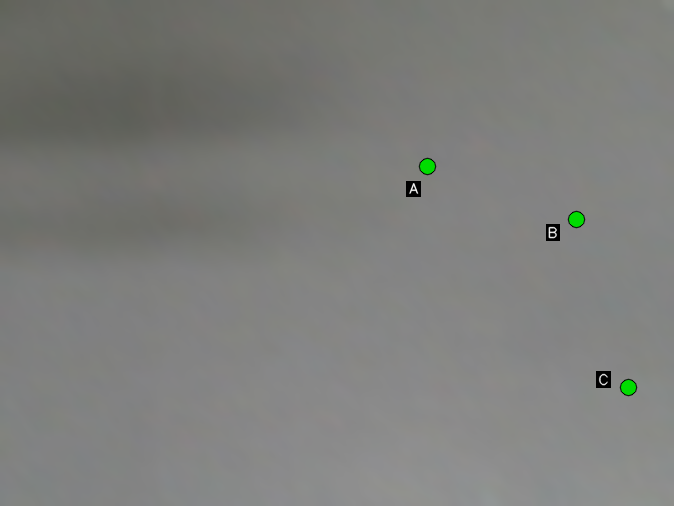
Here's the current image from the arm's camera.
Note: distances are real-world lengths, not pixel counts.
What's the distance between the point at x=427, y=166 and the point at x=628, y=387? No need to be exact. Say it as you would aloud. Twenty centimetres.
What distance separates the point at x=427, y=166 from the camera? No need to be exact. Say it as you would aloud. Fifty-seven centimetres.
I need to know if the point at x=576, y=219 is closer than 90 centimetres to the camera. Yes.
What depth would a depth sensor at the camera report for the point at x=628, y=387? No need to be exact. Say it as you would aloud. Fifty-five centimetres.
